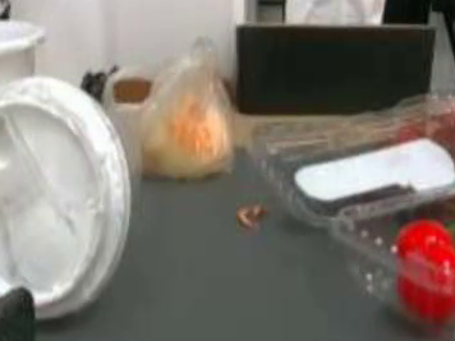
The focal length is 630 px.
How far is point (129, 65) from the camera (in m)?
0.81
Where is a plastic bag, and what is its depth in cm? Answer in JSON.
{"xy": [187, 115], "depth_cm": 49.7}
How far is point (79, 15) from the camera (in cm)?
83.9
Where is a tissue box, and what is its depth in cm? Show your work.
Location: (294, 68)
Endpoints: (237, 68), (431, 68)
Apparent size = 431 - 237 = 194 px
True size ~ 22.7 cm
Distance from the camera = focal length * true size / apparent size = 630 * 22.7 / 194 = 73.7 cm
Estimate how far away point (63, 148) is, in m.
0.29
